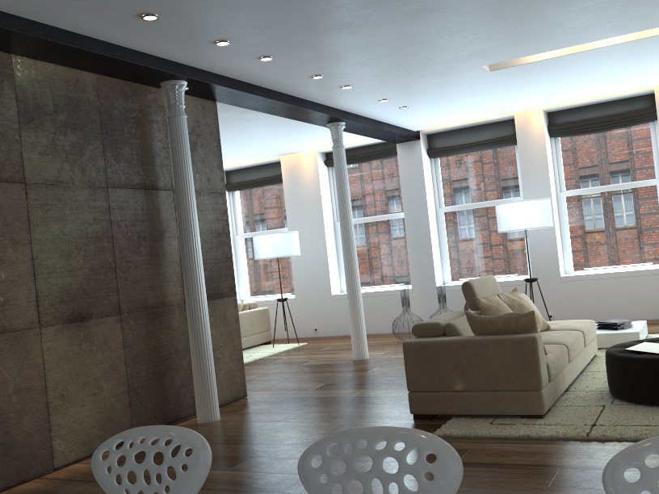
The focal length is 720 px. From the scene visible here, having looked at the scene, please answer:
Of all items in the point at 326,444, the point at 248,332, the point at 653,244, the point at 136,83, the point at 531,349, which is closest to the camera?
the point at 326,444

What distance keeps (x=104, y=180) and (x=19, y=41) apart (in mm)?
1255

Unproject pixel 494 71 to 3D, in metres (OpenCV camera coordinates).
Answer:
(1.70, -1.81, 7.31)

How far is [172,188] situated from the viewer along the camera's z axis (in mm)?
6370

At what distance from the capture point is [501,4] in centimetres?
526

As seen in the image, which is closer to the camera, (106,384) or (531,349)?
(531,349)

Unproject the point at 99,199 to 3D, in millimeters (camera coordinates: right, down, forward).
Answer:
(-1778, -366, 5620)

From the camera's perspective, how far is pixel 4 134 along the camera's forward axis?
194 inches

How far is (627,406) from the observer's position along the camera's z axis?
4891mm

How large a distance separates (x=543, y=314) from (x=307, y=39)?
5.90 metres

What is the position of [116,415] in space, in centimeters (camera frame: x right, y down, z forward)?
(-163, 129, 555)

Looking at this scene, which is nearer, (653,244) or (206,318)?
(206,318)

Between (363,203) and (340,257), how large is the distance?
0.97 m

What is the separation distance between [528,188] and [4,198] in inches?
280

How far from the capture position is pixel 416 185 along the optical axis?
1076 centimetres

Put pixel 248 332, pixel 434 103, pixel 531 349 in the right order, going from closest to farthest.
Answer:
pixel 531 349
pixel 434 103
pixel 248 332

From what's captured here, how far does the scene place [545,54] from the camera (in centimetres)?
703

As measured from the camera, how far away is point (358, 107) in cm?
845

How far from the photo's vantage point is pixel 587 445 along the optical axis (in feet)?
13.7

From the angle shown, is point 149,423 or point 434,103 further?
point 434,103

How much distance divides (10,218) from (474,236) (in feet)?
23.7

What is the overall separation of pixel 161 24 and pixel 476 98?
15.3 ft

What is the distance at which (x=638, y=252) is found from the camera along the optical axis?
9.61m
